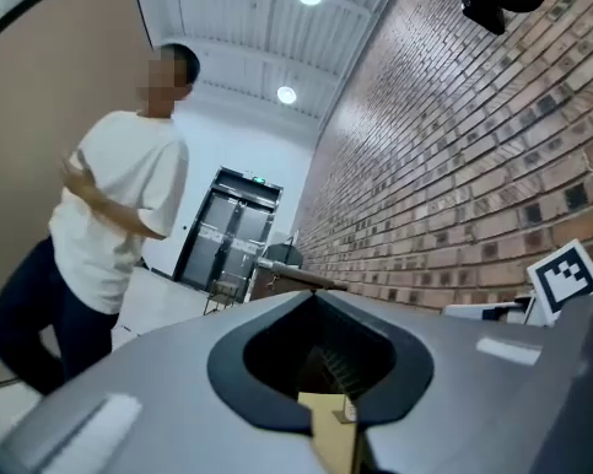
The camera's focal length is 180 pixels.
Q1. How much distance separates the camera from the spot at pixel (x=395, y=226)?
A1. Roughly 0.73 meters.

Q2. Which one's further back, the spot at pixel (x=424, y=163) or the spot at pixel (x=268, y=238)?
A2. The spot at pixel (x=268, y=238).

Q3. Which object lies further away from the lens, the spot at pixel (x=324, y=159) or the spot at pixel (x=340, y=216)?
A3. The spot at pixel (x=324, y=159).

